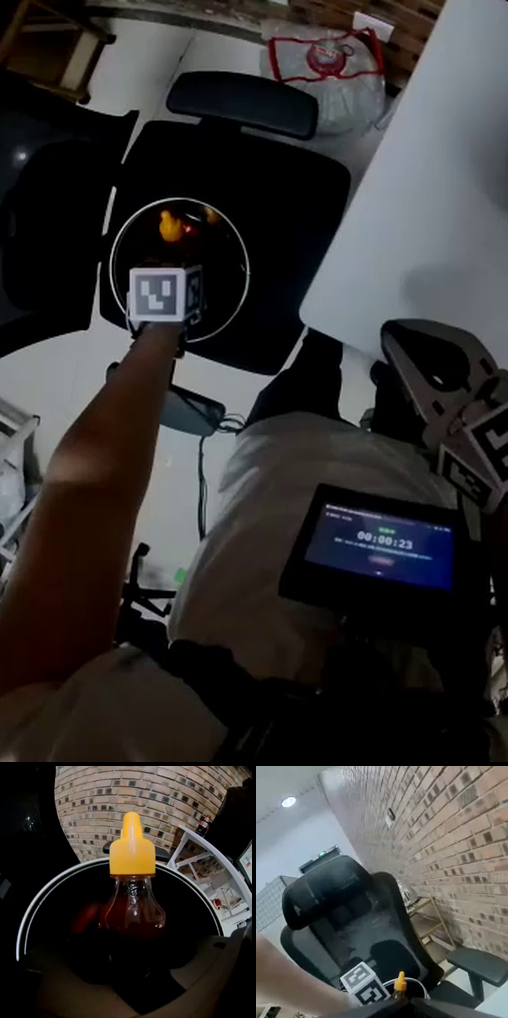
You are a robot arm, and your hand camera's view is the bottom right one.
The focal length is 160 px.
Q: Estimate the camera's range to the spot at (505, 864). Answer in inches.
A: It's roughly 19.9 inches from the lens.
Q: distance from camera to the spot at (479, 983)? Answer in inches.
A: Close to 16.6 inches.
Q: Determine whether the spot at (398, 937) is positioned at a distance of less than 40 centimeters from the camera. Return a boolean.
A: False
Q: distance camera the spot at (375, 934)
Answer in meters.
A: 0.601 meters, roughly.
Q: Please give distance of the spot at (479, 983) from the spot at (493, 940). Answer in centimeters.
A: They're about 49.9 centimeters apart.
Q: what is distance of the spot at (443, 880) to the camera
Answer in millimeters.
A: The spot at (443, 880) sits about 1049 millimeters away.
